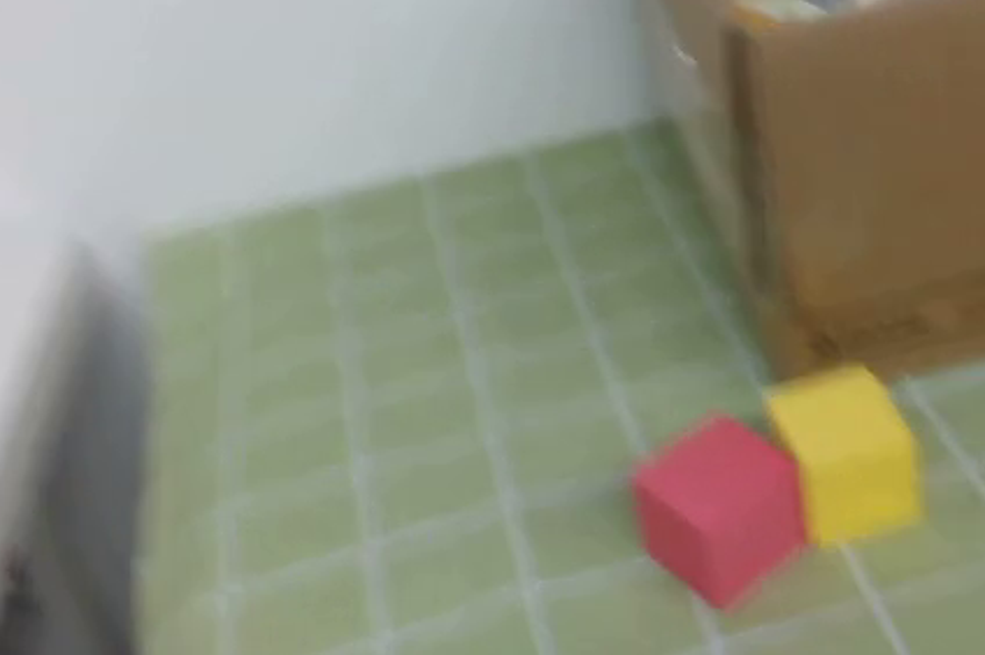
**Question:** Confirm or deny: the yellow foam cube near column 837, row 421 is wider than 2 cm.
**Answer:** yes

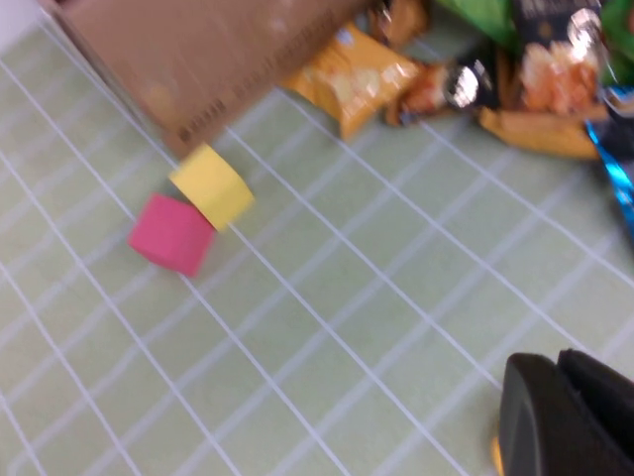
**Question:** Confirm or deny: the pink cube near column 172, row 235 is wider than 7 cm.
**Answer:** no

